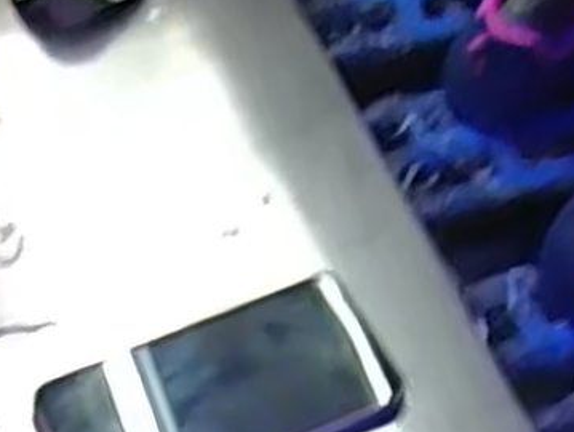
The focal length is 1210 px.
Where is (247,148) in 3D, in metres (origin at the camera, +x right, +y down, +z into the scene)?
(-0.022, -0.038, 0.672)

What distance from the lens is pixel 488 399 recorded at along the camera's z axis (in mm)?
583

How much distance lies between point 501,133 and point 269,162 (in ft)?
0.57

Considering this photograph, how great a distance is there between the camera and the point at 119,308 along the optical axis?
0.59m

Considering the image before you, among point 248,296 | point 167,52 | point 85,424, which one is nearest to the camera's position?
point 85,424

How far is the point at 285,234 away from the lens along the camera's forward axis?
635mm

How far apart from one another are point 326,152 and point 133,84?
125mm

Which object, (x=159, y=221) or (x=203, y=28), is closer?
(x=159, y=221)

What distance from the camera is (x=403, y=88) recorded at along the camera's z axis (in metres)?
0.78

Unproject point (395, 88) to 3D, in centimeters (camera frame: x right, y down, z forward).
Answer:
(6.9, -8.2, 78.5)

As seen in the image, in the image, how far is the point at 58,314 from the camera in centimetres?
58.7

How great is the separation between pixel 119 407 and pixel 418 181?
0.26 metres

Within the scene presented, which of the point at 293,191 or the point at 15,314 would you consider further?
the point at 293,191

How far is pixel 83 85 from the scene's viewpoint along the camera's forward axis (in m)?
0.70

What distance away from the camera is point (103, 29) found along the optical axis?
0.74 m

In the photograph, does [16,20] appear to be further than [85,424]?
Yes

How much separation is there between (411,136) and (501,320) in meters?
0.14

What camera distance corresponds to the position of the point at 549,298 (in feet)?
2.25

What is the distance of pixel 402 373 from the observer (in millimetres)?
575

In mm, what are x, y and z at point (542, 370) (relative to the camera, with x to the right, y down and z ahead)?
(136, 83, 661)

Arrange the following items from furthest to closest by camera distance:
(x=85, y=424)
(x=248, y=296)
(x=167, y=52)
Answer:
(x=167, y=52)
(x=248, y=296)
(x=85, y=424)

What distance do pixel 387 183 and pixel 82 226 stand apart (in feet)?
0.54

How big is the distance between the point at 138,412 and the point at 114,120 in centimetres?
19.3
